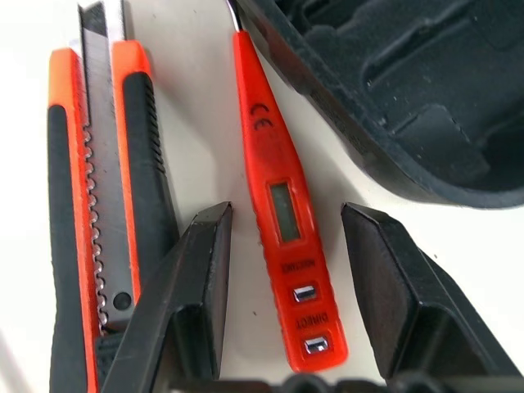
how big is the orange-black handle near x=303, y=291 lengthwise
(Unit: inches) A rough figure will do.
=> 4
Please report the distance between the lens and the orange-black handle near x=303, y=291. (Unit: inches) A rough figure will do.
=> 4
